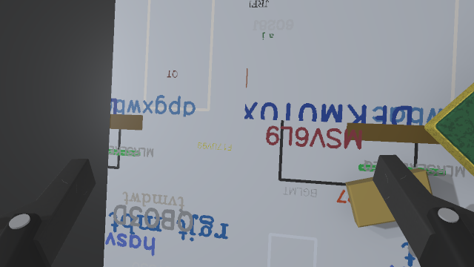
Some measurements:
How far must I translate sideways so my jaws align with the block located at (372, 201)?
Right by 9.0 cm

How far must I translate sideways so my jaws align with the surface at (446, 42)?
Right by 14.5 cm

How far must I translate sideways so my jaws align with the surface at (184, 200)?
Left by 3.9 cm

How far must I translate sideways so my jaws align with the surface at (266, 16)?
Right by 2.5 cm

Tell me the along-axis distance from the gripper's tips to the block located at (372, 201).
6.8 cm

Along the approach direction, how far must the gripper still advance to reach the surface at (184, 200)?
10.3 cm

